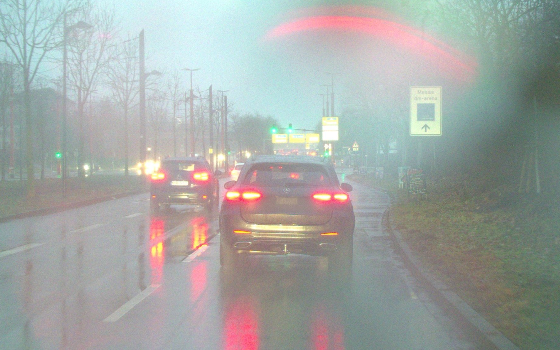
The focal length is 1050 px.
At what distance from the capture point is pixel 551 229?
1835cm

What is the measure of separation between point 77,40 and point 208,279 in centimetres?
2116

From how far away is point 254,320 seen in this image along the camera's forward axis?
44.7ft

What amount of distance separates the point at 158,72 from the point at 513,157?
20793 mm

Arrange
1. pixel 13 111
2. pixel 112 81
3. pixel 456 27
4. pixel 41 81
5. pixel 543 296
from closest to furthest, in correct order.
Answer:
pixel 543 296, pixel 13 111, pixel 41 81, pixel 456 27, pixel 112 81

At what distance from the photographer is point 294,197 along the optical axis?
13704 millimetres

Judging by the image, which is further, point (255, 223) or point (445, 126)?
point (445, 126)

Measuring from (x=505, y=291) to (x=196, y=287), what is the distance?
4.20 m

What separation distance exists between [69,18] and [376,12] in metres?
10.8

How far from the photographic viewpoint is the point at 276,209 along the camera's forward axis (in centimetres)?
1370

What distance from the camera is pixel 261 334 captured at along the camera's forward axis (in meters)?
13.6

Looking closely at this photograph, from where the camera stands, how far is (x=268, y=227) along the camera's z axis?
13.7 m

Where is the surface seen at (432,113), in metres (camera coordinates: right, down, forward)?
(5.22, -2.10, 36.13)

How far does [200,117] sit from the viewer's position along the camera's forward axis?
13642mm

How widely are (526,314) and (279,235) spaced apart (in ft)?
14.7

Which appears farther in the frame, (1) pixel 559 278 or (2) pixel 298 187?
(2) pixel 298 187

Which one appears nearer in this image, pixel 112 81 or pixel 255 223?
pixel 255 223

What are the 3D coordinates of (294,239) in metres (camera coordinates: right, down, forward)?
(0.19, 0.83, 13.66)

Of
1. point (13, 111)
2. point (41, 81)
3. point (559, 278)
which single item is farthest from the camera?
point (41, 81)

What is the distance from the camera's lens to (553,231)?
18.0 metres

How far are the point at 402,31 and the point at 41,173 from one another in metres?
13.9

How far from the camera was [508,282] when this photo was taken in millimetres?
12518

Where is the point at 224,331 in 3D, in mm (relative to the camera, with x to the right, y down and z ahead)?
(-709, 1992, 13528)
